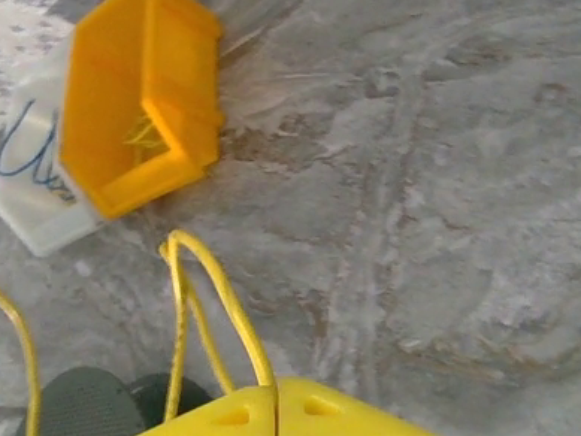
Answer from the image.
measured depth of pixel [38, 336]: 581 mm
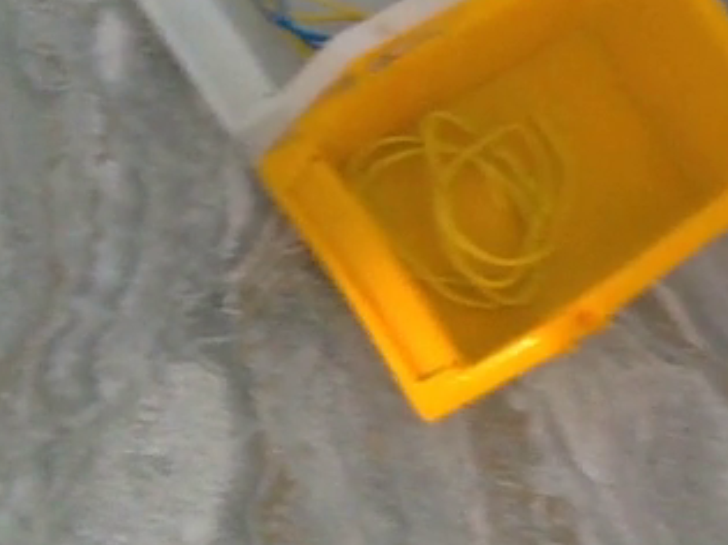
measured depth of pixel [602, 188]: 394 mm
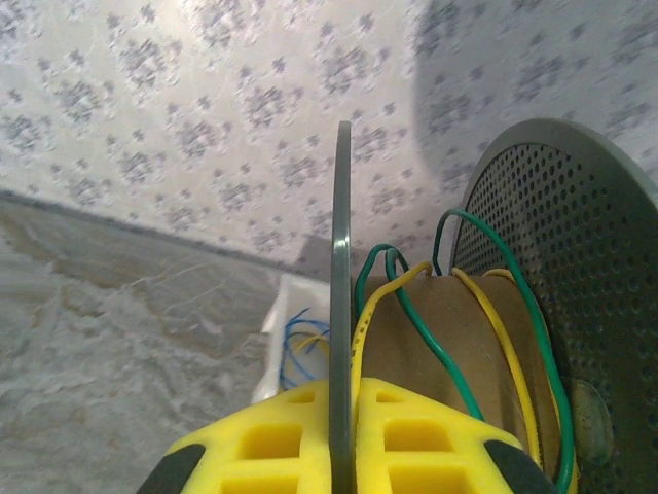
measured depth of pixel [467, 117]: 416 mm
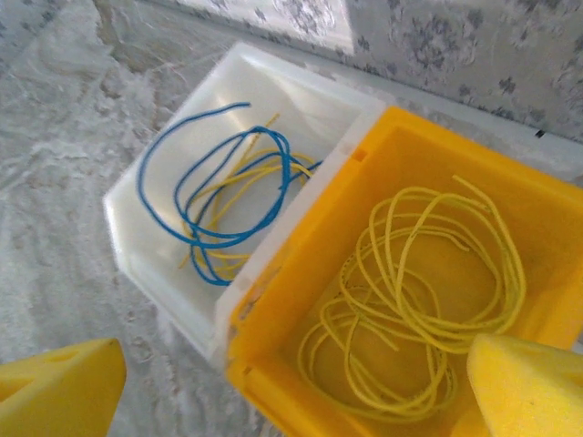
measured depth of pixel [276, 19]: 336 mm
